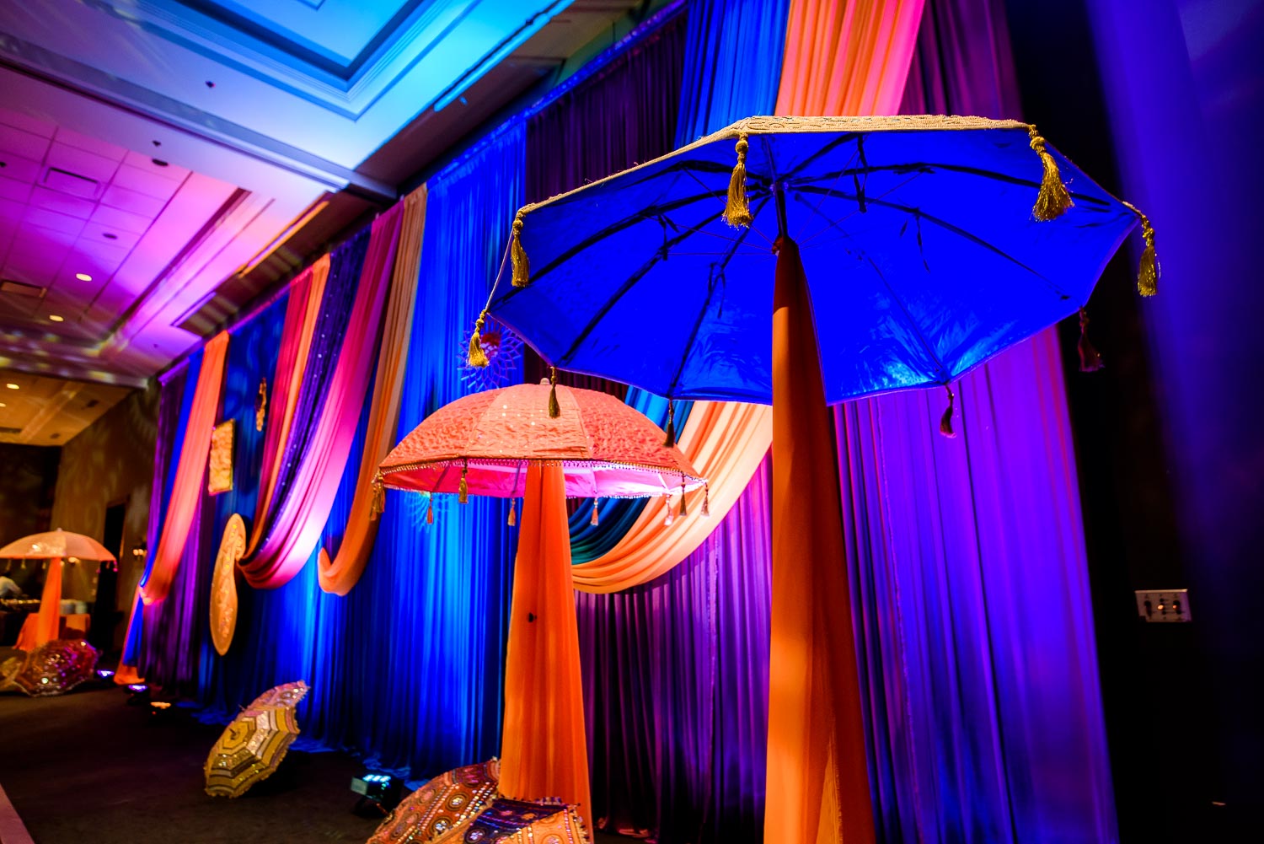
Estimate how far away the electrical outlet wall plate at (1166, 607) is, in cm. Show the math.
Opposite edges: (1137, 606), (1189, 605)
True span: about 14.3 cm
Apparent span = sqrt((1189 - 1137)^2 + (606 - 605)^2) = 52 px
Focal length: about 700 px
Depth = focal length * true span / apparent span = 700 * 14.3 / 52 = 192.5 cm
